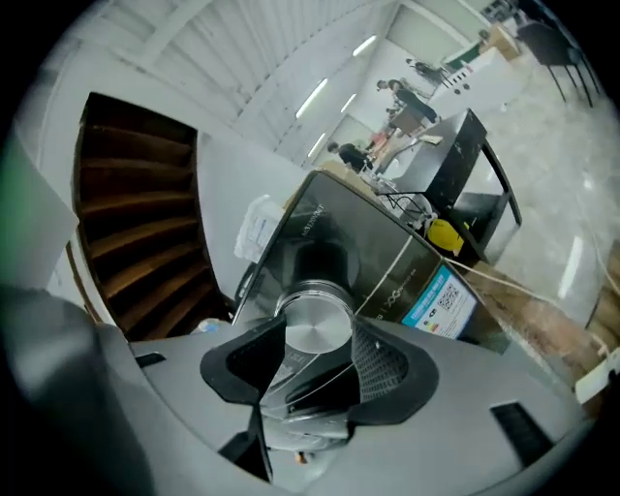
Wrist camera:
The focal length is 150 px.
**How far away from the viewer does the dial @ [312, 325] sit?
A) 100 mm
B) 200 mm**
A)

**How far away from the viewer does point [223, 139] sit?
A) 699 mm
B) 1386 mm**
B)

**How far away from the viewer does point [387, 181] sit?
A) 345 mm
B) 1442 mm
C) 705 mm**
C)

**How far away from the viewer does point [314, 282] sit?
A) 68 mm
B) 43 mm
C) 27 mm
D) 107 mm**
D)

**How far away from the viewer does point [418, 170] sit?
A) 333 mm
B) 541 mm**
B)

**How far away from the viewer does point [234, 228] sit?
A) 3381 mm
B) 1046 mm
C) 2286 mm
D) 1546 mm**
D)

**depth from camera for point [207, 197]
A) 980 mm
B) 1419 mm**
B)

